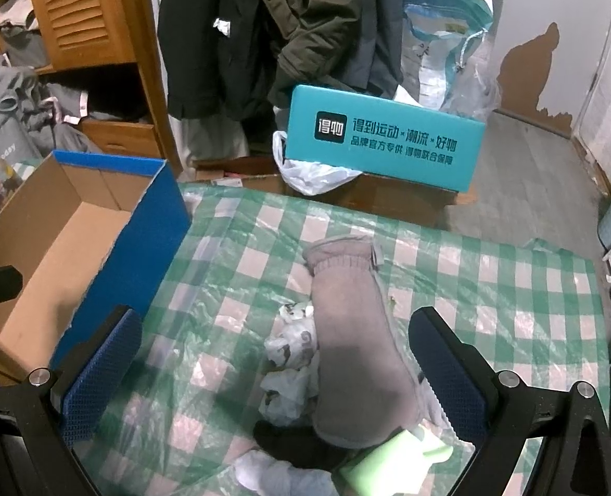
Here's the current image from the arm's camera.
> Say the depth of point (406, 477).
226 mm.
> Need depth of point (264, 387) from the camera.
261 mm.
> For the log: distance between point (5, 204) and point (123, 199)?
177 mm.
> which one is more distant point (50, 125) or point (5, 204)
Point (50, 125).
